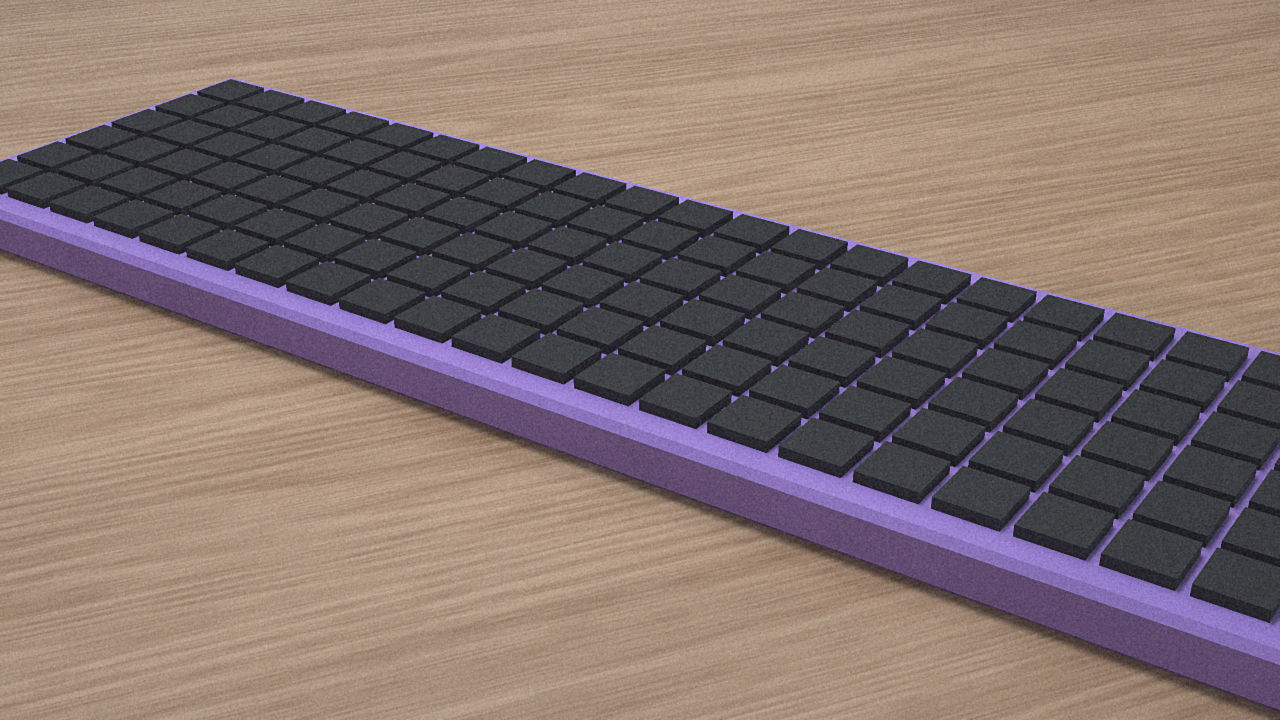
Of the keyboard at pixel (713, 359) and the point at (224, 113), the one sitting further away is the point at (224, 113).
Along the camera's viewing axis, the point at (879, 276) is 48.1 centimeters out.
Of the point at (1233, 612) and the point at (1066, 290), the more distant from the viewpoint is the point at (1066, 290).
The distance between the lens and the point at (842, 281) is 47.8 centimeters.
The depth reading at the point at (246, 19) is 74.2 centimeters.
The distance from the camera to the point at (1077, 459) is 39.6 centimeters.
